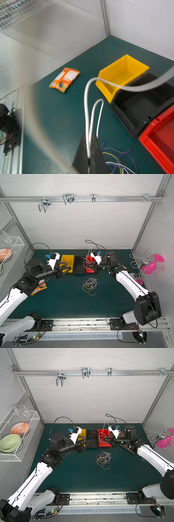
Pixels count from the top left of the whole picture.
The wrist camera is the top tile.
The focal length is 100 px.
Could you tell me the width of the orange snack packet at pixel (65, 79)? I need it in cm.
15.4cm
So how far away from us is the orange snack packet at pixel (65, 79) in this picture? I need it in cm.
56.2cm
